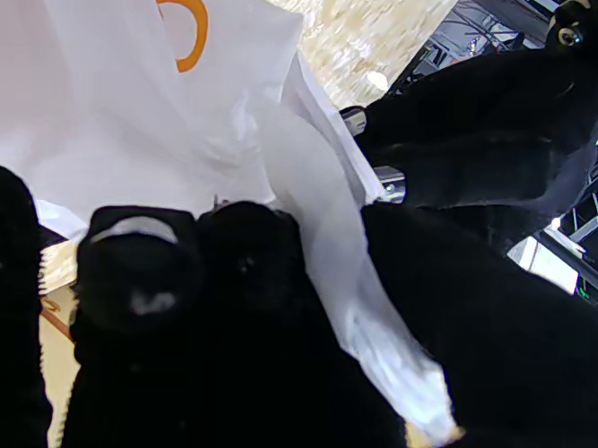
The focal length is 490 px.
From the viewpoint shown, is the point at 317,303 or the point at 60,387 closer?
the point at 317,303

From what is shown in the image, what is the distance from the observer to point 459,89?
0.228 metres

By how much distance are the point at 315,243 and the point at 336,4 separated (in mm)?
462

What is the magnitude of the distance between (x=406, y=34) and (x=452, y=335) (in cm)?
76.4

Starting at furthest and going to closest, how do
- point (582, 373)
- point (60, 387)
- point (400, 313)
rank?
point (60, 387), point (400, 313), point (582, 373)

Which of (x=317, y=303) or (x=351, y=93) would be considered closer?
(x=317, y=303)

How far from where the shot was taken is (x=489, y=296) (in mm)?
72

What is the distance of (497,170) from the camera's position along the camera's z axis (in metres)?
0.188

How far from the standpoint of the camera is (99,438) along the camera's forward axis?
0.079 meters

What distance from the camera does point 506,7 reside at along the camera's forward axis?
6.684 ft

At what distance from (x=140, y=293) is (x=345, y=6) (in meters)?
0.507

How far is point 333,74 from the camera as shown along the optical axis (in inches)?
25.53

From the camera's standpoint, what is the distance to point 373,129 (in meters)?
0.228

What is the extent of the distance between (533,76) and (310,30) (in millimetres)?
323

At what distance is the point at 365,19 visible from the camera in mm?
580

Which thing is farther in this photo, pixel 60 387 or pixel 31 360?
pixel 60 387

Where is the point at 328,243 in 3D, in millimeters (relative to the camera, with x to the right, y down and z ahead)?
(5, 4, 96)

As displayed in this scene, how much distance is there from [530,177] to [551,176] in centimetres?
1.1

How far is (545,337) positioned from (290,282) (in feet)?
0.141

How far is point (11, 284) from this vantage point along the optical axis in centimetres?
9.0

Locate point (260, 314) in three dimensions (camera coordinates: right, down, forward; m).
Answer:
(-0.007, 0.016, 0.091)

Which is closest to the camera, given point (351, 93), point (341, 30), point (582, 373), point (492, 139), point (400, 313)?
point (582, 373)

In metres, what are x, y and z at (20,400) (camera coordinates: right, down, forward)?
(-0.052, 0.033, 0.089)
